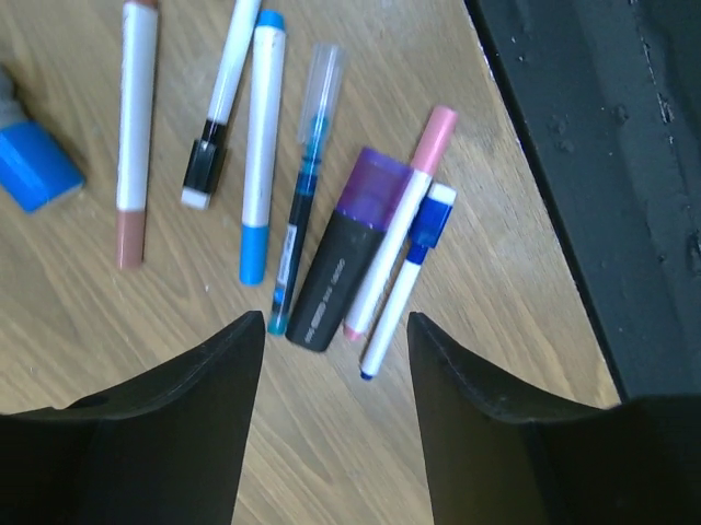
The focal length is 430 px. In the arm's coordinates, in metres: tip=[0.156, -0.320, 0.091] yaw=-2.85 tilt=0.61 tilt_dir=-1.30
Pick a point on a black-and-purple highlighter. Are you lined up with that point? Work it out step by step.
Black-and-purple highlighter: at (342, 263)
Going straight down, the gripper lands at: (338, 273)
Gap right in the picture ≈ 0.002 m
Gap up in the picture ≈ 0.006 m
Picture right, in the arm's axes = (cos(yaw), sin(yaw)) = (cos(-2.85), sin(-2.85)) = (-0.958, -0.287)
Picture up, in the arm's axes = (-sin(yaw), cos(yaw)) = (0.287, -0.958)
Move = gap right × picture right + gap up × picture up = 0.002 × (-0.958, -0.287) + 0.006 × (0.287, -0.958) = (0.000, -0.006) m
Target = tip + move = (0.156, -0.320) + (0.000, -0.006) = (0.156, -0.326) m
Distance to move = √(0.000² + (-0.006)²) = 0.006 m
Lined up (within 0.02 m)? 0.006 < 0.02, so yes
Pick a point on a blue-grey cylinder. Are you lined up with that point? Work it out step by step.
Blue-grey cylinder: at (34, 165)
Going straight down, the gripper lands at: (338, 273)
Gap right in the picture ≈ -0.127 m
Gap up in the picture ≈ 0.053 m
Picture right, in the arm's axes = (cos(yaw), sin(yaw)) = (cos(-2.85), sin(-2.85)) = (-0.958, -0.287)
Picture up, in the arm's axes = (-sin(yaw), cos(yaw)) = (0.287, -0.958)
Move = gap right × picture right + gap up × picture up = -0.127 × (-0.958, -0.287) + 0.053 × (0.287, -0.958) = (0.137, -0.014) m
Target = tip + move = (0.156, -0.320) + (0.137, -0.014) = (0.293, -0.334) m
Distance to move = √(0.137² + (-0.014)²) = 0.138 m
Lined up (within 0.02 m)? 0.138 ≥ 0.02, so no
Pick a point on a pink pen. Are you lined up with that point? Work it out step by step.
Pink pen: at (400, 235)
Going straight down, the gripper lands at: (338, 273)
Gap right in the picture ≈ 0.030 m
Gap up in the picture ≈ 0.018 m
Picture right, in the arm's axes = (cos(yaw), sin(yaw)) = (cos(-2.85), sin(-2.85)) = (-0.958, -0.287)
Picture up, in the arm's axes = (-sin(yaw), cos(yaw)) = (0.287, -0.958)
Move = gap right × picture right + gap up × picture up = 0.030 × (-0.958, -0.287) + 0.018 × (0.287, -0.958) = (-0.024, -0.026) m
Target = tip + move = (0.156, -0.320) + (-0.024, -0.026) = (0.132, -0.346) m
Distance to move = √((-0.024)² + (-0.026)²) = 0.035 m
Lined up (within 0.02 m)? 0.035 ≥ 0.02, so no
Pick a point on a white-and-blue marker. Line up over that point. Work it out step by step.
White-and-blue marker: at (408, 280)
Going straight down, the gripper lands at: (338, 273)
Gap right in the picture ≈ 0.035 m
Gap up in the picture ≈ -0.005 m
Picture right, in the arm's axes = (cos(yaw), sin(yaw)) = (cos(-2.85), sin(-2.85)) = (-0.958, -0.287)
Picture up, in the arm's axes = (-sin(yaw), cos(yaw)) = (0.287, -0.958)
Move = gap right × picture right + gap up × picture up = 0.035 × (-0.958, -0.287) + (-0.005) × (0.287, -0.958) = (-0.035, -0.005) m
Target = tip + move = (0.156, -0.320) + (-0.035, -0.005) = (0.121, -0.325) m
Distance to move = √((-0.035)² + (-0.005)²) = 0.035 m
Already lined up (within 0.02 m)? 0.035 ≥ 0.02, so no
